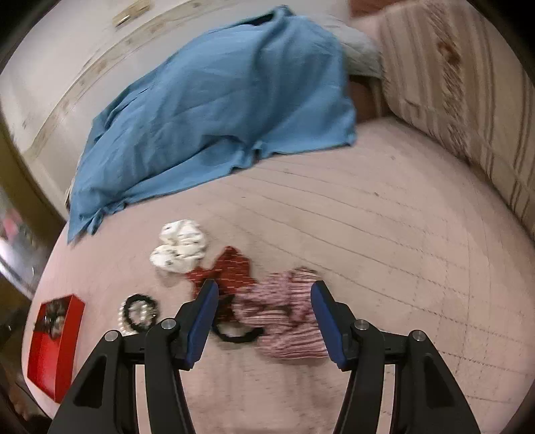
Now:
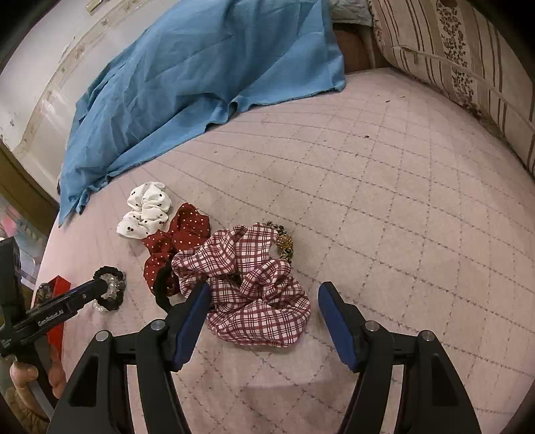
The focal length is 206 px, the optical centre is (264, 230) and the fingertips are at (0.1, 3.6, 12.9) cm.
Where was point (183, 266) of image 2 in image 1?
[247, 299]
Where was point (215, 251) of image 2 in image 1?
[274, 289]
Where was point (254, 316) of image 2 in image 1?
[303, 335]
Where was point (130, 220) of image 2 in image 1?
[167, 254]
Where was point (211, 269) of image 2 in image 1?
[272, 302]
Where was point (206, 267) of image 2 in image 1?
[268, 300]
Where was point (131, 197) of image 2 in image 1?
[165, 232]
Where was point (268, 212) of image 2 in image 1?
[299, 257]
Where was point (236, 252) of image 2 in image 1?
[290, 290]
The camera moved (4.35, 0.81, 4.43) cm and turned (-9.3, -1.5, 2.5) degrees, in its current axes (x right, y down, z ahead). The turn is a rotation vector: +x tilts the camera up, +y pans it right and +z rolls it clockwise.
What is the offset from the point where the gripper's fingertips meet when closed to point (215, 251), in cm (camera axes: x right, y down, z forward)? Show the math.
Same point in image 1: (274, 289)
Lens distortion: small
Without the rotation = (274, 289) rotated by (9.3, 1.5, -2.5) degrees = (281, 254)
Shift in x = 281 − 215 = 66 px
Pixels from centre = 281 − 264 = 17 px
Depth = (focal length × move right − pixels from centre × move ahead) / shift = (206 × 4.35 − 17 × 4.43) / 66 = (896.1 − 75.31) / 66 = 820.79 / 66 = 12.4 cm
Right of the camera = (x − centre x) × depth / focal length = (215 − 264) × 12.4 / 206 = -2.9 cm
Down from the camera = (y − centre y) × depth / focal length = (251 − 230) × 12.4 / 206 = 1.3 cm
Offset = (right, down, depth) − fingertips = (-2.9, 1.3, 12.4) − (0.1, 3.6, 12.9) = (-3.0, -2.3, -0.5) cm
Between the fingers? no
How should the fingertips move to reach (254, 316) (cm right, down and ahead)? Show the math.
Same point in image 1: (303, 335)
Lens distortion: too large to triangulate
Depth by eye ≈ 11.0 cm
Right of the camera ≈ -0.5 cm
Down from the camera ≈ 4.9 cm
Offset = (right, down, depth) − fingertips = (-0.5, 4.9, 11.0) − (0.1, 3.6, 12.9) = (-0.6, 1.3, -1.9) cm
Between the fingers? yes
